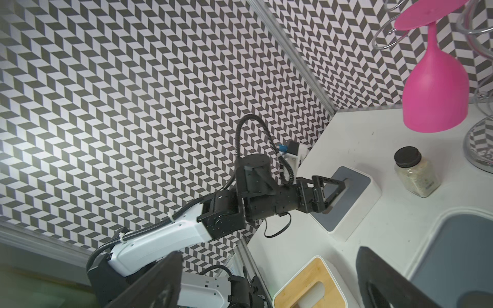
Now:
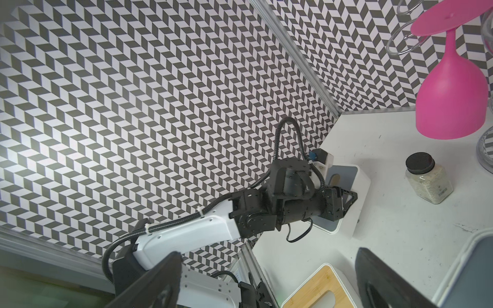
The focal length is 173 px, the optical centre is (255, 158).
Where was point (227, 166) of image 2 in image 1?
[223, 162]
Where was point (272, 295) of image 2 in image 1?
[265, 288]
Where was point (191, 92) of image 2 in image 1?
[187, 87]
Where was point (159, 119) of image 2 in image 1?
[155, 115]
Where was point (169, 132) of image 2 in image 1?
[164, 127]
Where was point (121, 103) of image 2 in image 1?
[117, 98]
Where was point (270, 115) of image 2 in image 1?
[266, 111]
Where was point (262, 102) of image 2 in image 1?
[258, 99]
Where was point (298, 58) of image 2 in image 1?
[294, 55]
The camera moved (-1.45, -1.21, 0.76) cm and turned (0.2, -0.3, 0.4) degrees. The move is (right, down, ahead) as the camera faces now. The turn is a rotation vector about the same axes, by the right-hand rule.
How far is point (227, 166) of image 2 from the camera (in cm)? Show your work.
In image 1: (223, 162)
Lens distortion: small
Corrected for the turn = (223, 162) rotated by (-0.2, 0.3, -0.4) degrees = (224, 163)
Disparity in x = 224 − 227 = -3 px, too small to triangulate
Estimated depth ≈ 71.0 cm
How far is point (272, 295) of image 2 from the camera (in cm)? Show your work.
In image 1: (265, 288)
Lens distortion: small, but non-square pixels can throw off triangulation
Estimated depth ≈ 55.1 cm
